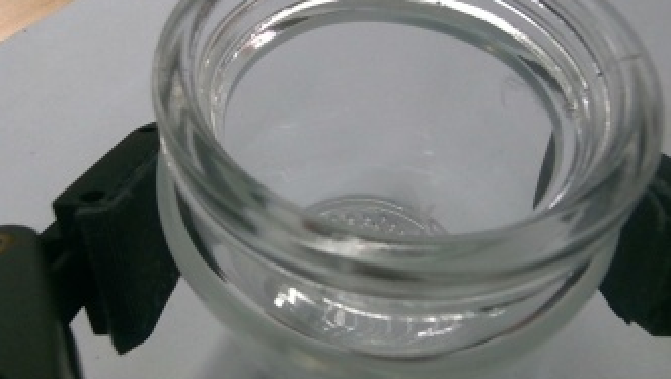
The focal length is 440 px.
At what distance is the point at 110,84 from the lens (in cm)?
19.0

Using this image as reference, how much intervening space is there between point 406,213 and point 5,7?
25.4cm

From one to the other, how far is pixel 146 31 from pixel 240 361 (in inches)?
6.32

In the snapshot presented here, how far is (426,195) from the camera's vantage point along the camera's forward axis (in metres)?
0.160

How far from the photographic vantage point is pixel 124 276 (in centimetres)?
7.5

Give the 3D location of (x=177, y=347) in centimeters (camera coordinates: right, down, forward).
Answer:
(-4.7, 4.7, 13.3)

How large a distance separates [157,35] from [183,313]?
0.136m

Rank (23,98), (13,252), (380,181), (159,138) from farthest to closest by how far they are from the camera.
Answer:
(23,98) > (380,181) > (159,138) > (13,252)

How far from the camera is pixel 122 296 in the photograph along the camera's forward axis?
0.076m

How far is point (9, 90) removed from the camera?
0.188m

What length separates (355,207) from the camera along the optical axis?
0.154m

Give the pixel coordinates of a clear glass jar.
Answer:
(404,191)

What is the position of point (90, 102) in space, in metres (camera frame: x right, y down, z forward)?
(-0.102, -0.036, 0.185)

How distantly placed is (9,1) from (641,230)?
317mm

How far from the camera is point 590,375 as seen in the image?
0.419 feet

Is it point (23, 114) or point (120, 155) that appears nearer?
point (120, 155)

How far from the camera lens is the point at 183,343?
0.133 metres
